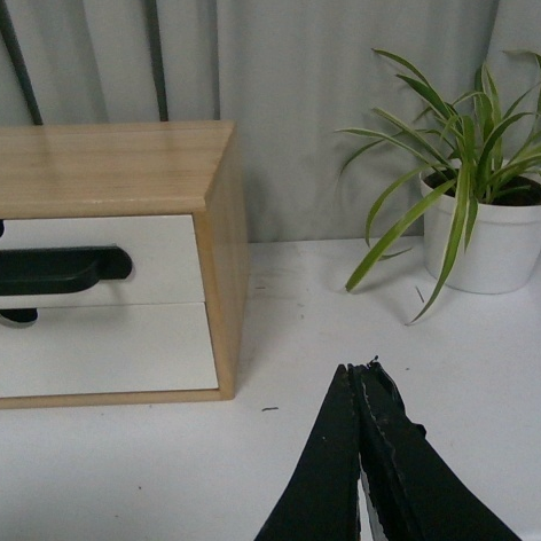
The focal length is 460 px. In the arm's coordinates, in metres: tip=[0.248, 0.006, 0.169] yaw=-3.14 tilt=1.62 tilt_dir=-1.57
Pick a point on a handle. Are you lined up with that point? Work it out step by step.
Handle: at (25, 271)
Where the gripper would land if lowered vertically: below the picture
Error right in the picture ≈ -0.211 m
Error up in the picture ≈ 0.214 m
Picture right, in the arm's axes = (cos(yaw), sin(yaw)) = (cos(-3.14), sin(-3.14)) = (-1.000, -0.002)
Picture up, in the arm's axes = (-sin(yaw), cos(yaw)) = (0.002, -1.000)
Move = error right × picture right + error up × picture up = -0.211 × (-1.000, -0.002) + 0.214 × (0.002, -1.000) = (0.211, -0.214) m
Target = tip + move = (0.248, 0.006) + (0.211, -0.214) = (0.459, -0.208) m
Length of the move = √(0.211² + (-0.214)²) = 0.301 m
Lined up (within 0.02 m)? 0.301 ≥ 0.02, so no
